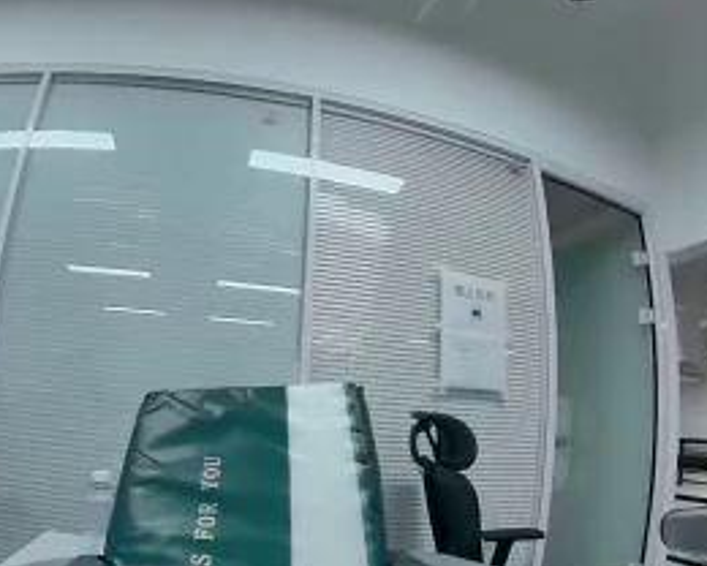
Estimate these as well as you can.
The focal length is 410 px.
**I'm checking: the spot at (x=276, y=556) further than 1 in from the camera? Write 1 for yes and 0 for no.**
1

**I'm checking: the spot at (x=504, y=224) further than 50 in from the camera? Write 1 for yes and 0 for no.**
1

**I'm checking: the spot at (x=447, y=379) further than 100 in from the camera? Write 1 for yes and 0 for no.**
0

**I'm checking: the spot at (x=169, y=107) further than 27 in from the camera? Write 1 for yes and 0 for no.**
1

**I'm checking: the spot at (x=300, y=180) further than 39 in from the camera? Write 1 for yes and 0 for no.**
1

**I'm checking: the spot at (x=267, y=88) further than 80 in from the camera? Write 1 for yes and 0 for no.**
0

